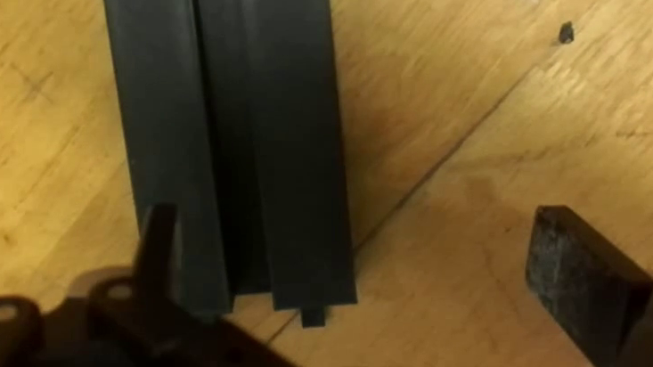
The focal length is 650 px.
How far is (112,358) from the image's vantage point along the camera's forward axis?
0.107 metres

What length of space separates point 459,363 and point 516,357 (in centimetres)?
1.8

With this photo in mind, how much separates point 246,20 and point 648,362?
0.124m

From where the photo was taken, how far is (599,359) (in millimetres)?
143

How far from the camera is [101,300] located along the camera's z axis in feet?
0.356

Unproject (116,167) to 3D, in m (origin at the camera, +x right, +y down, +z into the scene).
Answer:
(-0.066, -0.005, 0.198)

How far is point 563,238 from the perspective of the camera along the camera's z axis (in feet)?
0.505

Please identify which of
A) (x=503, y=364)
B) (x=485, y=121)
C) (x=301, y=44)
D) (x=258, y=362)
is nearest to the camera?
(x=258, y=362)

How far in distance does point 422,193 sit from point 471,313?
4.2 centimetres

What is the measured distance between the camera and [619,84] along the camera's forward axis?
0.200 metres

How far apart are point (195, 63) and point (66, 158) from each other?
0.055 meters

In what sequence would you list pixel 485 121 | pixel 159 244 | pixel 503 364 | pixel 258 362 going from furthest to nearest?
pixel 503 364
pixel 485 121
pixel 159 244
pixel 258 362

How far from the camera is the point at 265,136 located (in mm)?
187

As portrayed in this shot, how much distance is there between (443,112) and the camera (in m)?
0.199

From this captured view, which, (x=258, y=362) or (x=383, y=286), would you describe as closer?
(x=258, y=362)

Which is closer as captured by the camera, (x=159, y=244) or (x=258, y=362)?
(x=258, y=362)

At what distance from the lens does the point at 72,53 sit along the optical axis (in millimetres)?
188

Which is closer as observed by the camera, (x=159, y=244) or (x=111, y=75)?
(x=159, y=244)

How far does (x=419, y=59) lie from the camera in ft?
0.640

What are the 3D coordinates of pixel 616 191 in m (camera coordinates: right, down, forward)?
(0.085, 0.002, 0.208)

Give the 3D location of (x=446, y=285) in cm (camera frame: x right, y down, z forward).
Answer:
(3.7, 3.1, 21.3)

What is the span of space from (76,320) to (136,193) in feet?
0.266

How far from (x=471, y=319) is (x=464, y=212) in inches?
1.38
